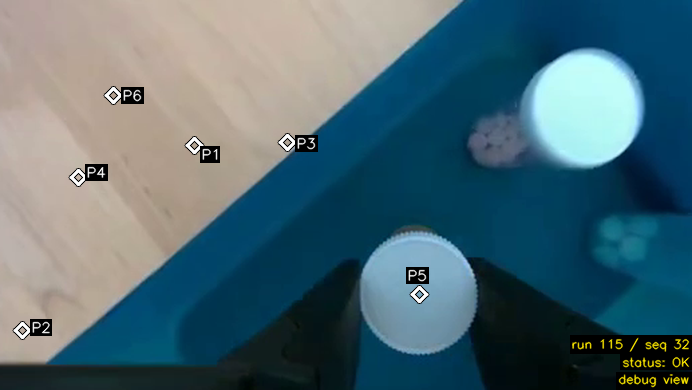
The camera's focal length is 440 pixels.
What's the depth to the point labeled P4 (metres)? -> 0.158 meters.
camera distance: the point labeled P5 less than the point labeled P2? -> Yes.
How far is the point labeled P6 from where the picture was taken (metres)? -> 0.158 meters.
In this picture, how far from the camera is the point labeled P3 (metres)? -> 0.158 meters.
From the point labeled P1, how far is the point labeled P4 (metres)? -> 0.042 meters.
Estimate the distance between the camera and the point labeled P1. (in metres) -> 0.158 meters.
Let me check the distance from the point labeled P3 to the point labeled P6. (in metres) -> 0.063 meters.
